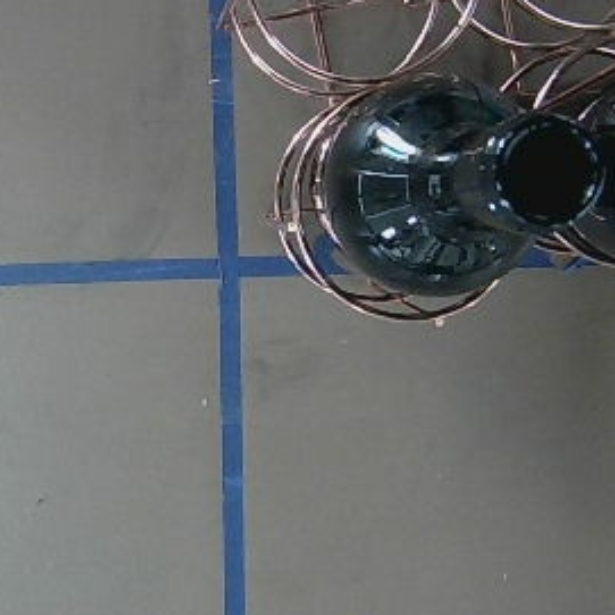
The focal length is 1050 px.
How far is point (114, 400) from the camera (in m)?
0.50
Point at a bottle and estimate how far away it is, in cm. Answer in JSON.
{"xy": [411, 232], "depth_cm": 32.0}
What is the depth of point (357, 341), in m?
0.50
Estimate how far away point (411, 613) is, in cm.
51.5
